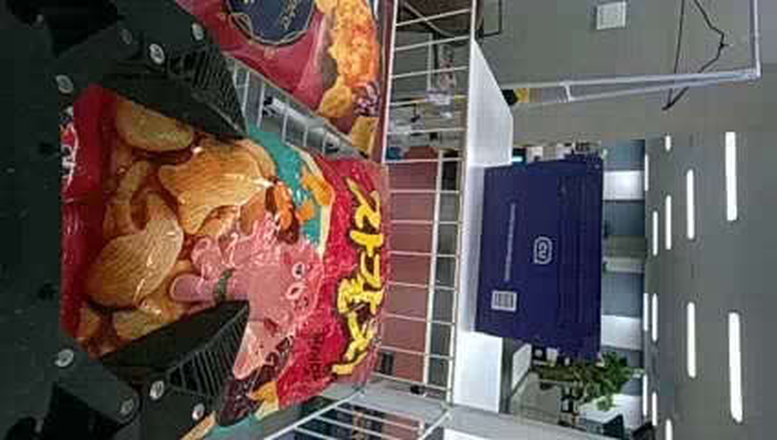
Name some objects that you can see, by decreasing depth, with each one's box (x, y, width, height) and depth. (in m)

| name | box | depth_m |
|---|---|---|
| green plant | [533, 354, 101, 57] | 6.605 |
| blue box | [475, 156, 128, 203] | 1.088 |

